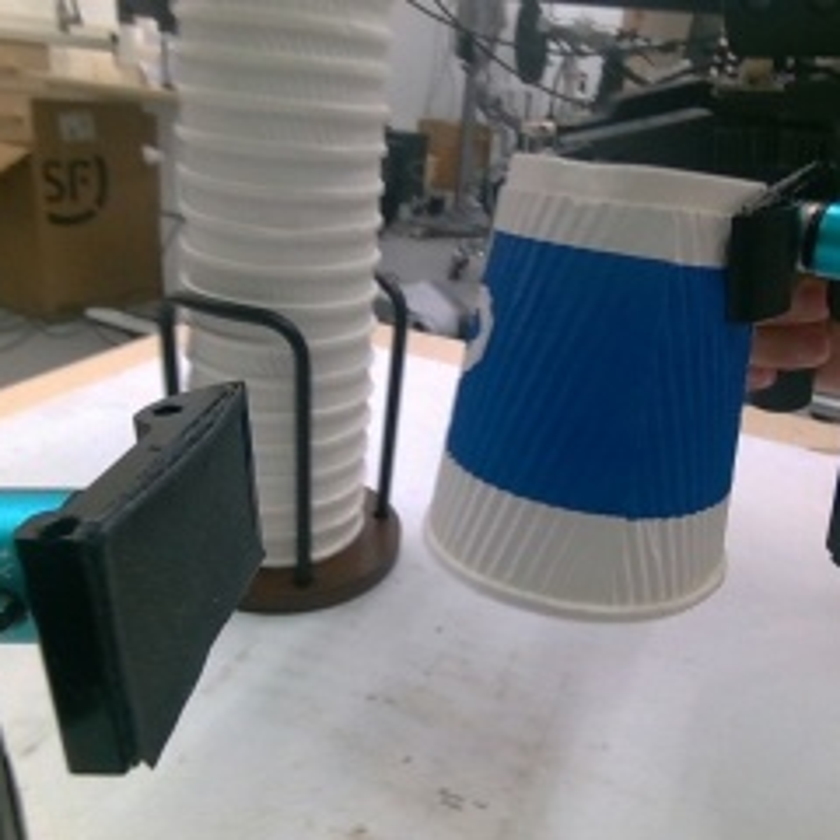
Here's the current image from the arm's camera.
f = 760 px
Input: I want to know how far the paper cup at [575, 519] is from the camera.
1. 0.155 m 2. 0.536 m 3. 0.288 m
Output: 1
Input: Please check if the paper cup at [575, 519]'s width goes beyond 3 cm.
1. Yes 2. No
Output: 1
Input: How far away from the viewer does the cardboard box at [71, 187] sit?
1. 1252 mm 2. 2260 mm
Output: 2
